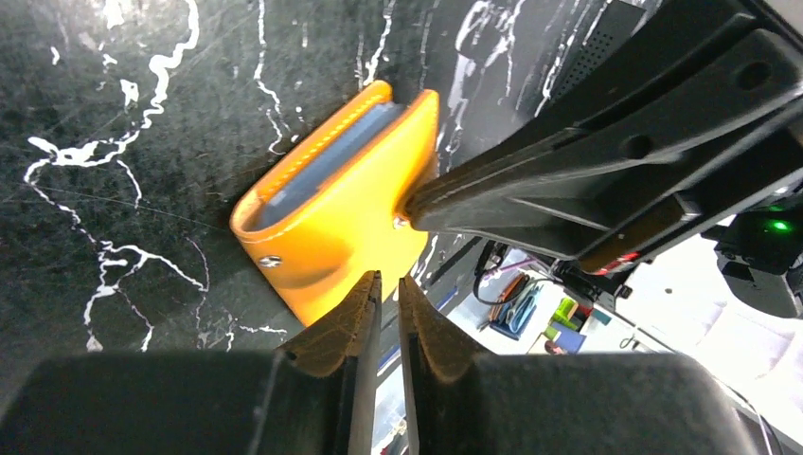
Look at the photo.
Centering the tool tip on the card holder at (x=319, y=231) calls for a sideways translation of 21 mm to the left.
